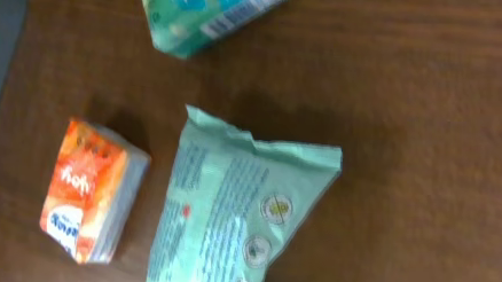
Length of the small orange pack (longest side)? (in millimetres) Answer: 78
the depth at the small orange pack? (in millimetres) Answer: 213
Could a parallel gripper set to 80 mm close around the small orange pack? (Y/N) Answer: Y
